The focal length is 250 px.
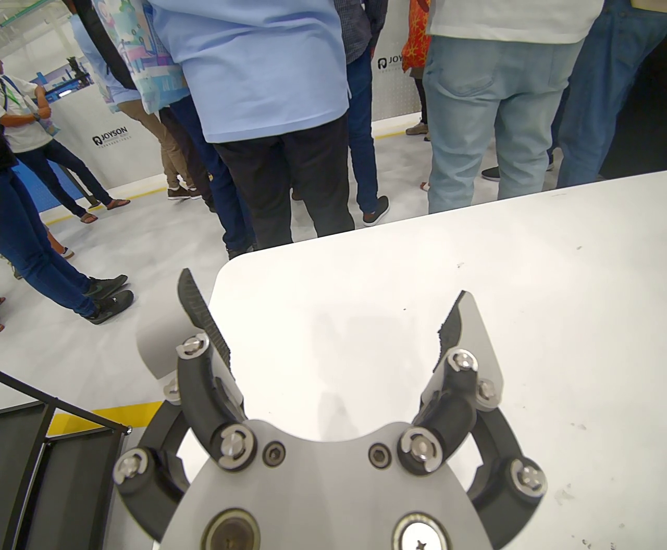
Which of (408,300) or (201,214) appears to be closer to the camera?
(408,300)

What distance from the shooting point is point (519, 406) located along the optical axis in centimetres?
22.7

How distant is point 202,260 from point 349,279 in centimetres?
151.0

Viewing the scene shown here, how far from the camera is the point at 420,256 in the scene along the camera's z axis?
38.5 cm

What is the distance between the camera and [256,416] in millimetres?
266

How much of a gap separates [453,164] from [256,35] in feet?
2.000

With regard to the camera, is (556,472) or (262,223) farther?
(262,223)

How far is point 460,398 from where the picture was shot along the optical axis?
2.78 inches

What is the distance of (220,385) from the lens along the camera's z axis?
0.083 meters

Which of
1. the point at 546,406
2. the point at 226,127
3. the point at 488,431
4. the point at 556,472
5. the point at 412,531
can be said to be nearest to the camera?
the point at 412,531

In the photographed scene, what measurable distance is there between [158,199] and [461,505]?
122.29 inches

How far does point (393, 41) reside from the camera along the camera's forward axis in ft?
6.712

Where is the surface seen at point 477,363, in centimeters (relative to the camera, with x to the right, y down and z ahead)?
(5.0, 2.7, 8.1)

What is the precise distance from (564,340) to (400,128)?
280.2cm

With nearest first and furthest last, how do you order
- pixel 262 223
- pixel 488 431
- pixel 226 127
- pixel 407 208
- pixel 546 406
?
pixel 488 431
pixel 546 406
pixel 226 127
pixel 262 223
pixel 407 208

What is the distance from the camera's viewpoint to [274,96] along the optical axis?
0.546 meters

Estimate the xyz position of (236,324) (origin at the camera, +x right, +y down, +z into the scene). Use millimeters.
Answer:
(-126, 62, 357)

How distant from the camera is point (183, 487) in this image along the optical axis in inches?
2.61

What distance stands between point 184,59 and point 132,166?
113.68 inches

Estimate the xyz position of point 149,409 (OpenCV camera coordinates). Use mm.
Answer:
(-734, 535, 1003)

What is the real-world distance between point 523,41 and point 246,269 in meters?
0.773

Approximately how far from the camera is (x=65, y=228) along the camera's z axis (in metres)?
2.491

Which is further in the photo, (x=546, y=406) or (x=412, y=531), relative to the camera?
(x=546, y=406)
